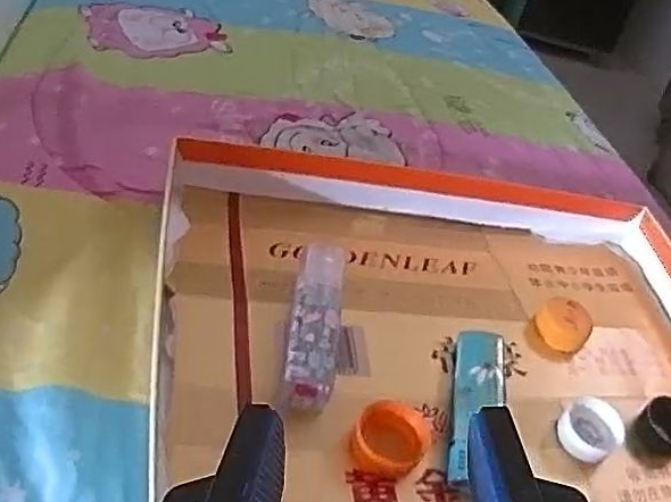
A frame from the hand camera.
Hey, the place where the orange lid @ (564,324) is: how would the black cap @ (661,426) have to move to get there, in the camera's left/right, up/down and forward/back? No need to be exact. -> 4 cm to the left / 5 cm up / 3 cm forward
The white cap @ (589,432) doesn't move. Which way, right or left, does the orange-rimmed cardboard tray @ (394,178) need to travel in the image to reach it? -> right
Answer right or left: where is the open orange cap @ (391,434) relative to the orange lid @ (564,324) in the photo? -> left
